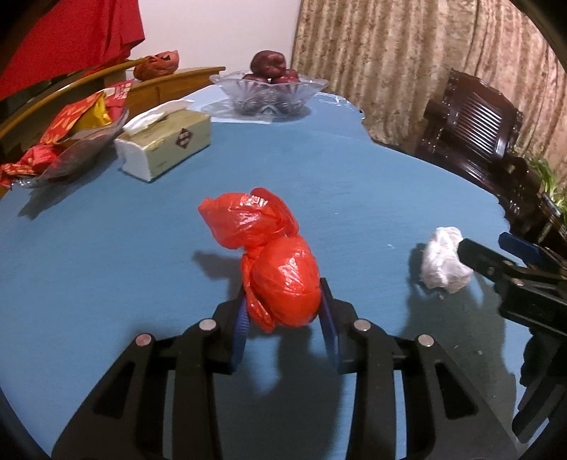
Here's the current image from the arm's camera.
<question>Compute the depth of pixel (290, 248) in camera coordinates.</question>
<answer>10.2 cm</answer>
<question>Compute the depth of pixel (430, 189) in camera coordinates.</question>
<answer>27.0 cm</answer>
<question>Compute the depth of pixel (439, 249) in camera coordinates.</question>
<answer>15.3 cm</answer>
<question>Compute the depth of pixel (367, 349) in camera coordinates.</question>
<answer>6.1 cm</answer>
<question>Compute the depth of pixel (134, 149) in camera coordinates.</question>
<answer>19.5 cm</answer>
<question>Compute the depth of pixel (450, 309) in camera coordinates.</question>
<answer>14.3 cm</answer>
